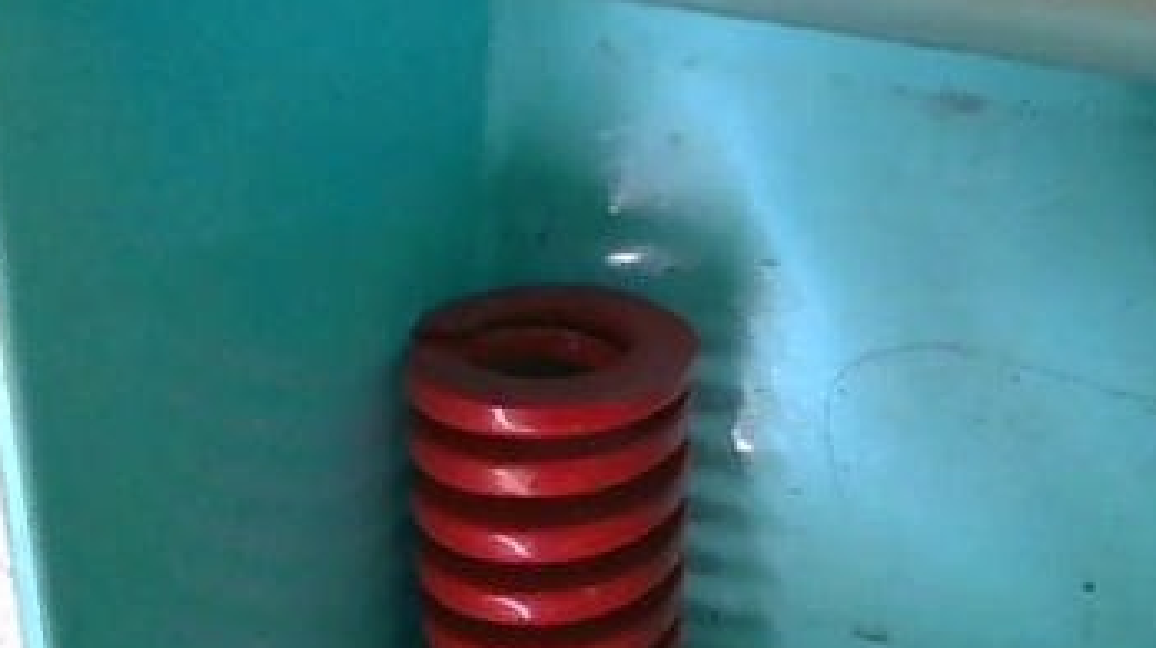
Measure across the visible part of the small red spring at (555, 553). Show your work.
True span: about 2.6 cm
Edges: (420, 553), (679, 553)
Apparent span = 679 - 420 = 259 px
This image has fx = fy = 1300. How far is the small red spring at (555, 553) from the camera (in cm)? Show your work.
Distance from the camera = focal length * true span / apparent span = 1300 * 2.6 / 259 = 13.1 cm
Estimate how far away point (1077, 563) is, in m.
0.146
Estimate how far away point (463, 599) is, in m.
0.129
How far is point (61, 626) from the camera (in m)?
0.089
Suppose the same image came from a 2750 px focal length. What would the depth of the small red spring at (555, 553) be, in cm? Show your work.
Distance from the camera = focal length * true span / apparent span = 2750 * 2.6 / 259 = 27.6 cm
